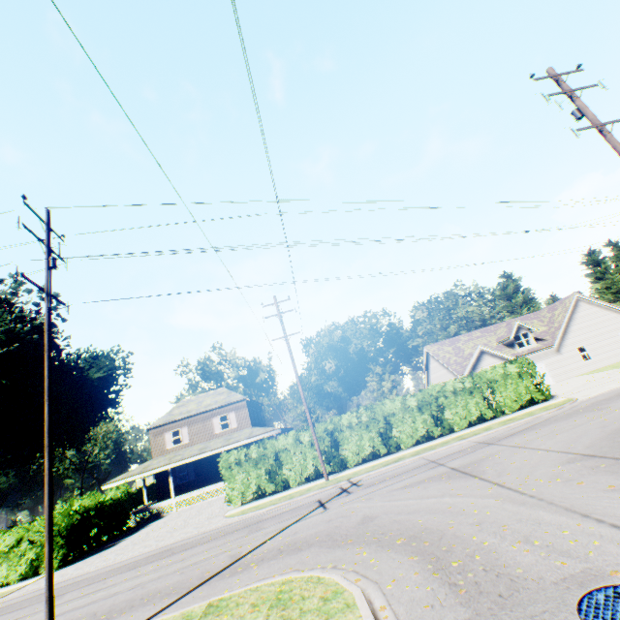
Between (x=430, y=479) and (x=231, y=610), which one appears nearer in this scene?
(x=231, y=610)

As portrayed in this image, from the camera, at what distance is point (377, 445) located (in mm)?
20000

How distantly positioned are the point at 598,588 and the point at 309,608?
447 cm

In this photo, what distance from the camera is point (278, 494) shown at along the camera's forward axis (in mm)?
18406

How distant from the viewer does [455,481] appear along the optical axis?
10359mm

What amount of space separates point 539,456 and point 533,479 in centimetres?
219

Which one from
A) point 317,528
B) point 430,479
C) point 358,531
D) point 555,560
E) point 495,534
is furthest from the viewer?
point 430,479

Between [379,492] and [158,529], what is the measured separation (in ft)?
56.3

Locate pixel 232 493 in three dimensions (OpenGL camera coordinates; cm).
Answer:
(-470, -1120, -1891)

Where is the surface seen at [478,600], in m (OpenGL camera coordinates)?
(2.51, -4.34, -4.64)

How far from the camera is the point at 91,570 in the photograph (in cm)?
1492

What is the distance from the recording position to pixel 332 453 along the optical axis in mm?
19609

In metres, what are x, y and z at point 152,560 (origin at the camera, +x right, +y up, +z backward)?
(-6.62, -10.53, -13.03)

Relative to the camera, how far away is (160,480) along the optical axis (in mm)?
30469

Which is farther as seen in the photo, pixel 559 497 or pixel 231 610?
pixel 559 497

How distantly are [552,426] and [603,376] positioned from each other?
16.4 meters

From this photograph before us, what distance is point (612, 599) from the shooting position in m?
3.88

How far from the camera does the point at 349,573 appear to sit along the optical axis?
21.6 feet

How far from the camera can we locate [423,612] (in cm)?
475

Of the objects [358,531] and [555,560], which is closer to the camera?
[555,560]

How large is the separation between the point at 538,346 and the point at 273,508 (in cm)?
3078

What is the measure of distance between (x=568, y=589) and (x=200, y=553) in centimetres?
1204

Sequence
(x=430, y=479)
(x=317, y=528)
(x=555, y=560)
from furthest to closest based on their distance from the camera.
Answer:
1. (x=430, y=479)
2. (x=317, y=528)
3. (x=555, y=560)
